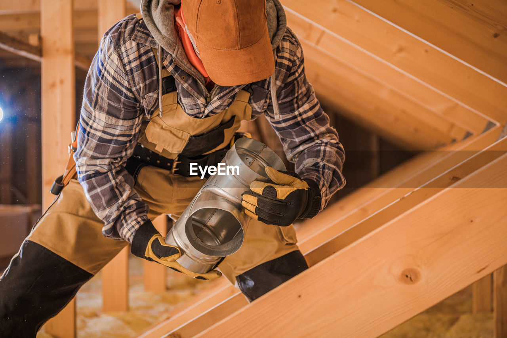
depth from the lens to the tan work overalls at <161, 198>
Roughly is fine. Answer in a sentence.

The depth of the tan work overalls at <161, 198> is 55 inches.

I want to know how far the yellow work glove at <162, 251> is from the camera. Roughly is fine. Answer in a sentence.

The depth of the yellow work glove at <162, 251> is 46 inches.

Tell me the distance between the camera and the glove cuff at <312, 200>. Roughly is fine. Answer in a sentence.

In this image, the depth of the glove cuff at <312, 200> is roughly 46 inches.

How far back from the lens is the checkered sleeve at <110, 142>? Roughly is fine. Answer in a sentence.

Relative to the camera, the checkered sleeve at <110, 142> sits at a depth of 47 inches.

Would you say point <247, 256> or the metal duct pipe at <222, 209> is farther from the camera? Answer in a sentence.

Seen from the camera, of point <247, 256> and the metal duct pipe at <222, 209> the further one is point <247, 256>.

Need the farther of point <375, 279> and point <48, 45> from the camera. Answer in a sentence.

Depth comparison of point <375, 279> and point <48, 45>: the farther is point <48, 45>.

